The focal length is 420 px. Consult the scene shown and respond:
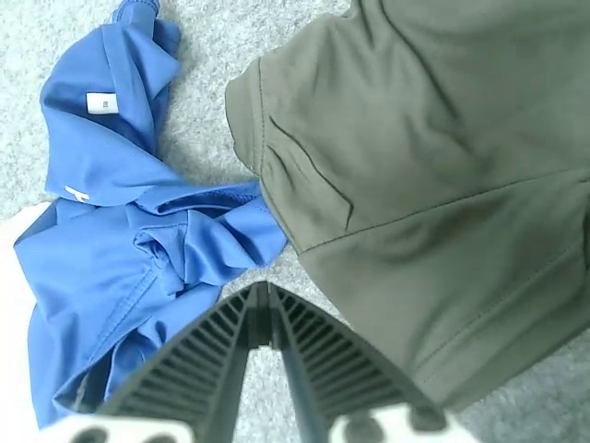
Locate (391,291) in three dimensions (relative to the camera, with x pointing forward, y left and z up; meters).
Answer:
(0.223, -0.053, -0.037)

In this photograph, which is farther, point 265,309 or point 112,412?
point 265,309

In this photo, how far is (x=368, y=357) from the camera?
0.10 m

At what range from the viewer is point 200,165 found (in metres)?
0.28

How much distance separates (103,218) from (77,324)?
0.234ft

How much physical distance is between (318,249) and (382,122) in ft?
0.27

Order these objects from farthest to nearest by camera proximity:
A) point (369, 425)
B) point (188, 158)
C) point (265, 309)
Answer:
point (188, 158) → point (265, 309) → point (369, 425)

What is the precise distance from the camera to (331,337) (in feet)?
0.34

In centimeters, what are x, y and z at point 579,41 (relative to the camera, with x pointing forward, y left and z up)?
(20.5, -14.2, 8.9)

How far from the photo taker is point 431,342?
212 mm

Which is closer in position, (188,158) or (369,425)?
(369,425)

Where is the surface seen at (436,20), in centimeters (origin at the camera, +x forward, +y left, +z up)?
(23.3, -8.0, 11.2)

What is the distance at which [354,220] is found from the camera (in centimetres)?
23.5

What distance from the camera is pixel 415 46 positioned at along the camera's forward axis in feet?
0.77

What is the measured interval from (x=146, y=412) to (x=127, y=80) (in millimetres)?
225

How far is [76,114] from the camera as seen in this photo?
249 millimetres

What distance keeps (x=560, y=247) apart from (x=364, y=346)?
148 mm

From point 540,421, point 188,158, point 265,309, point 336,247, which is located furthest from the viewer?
point 188,158

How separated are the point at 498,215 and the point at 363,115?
9.0 cm

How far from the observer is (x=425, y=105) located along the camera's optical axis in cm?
22.8

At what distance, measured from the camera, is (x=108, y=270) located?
0.26 metres

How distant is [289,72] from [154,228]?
4.92 inches

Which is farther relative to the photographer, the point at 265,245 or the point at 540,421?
the point at 265,245
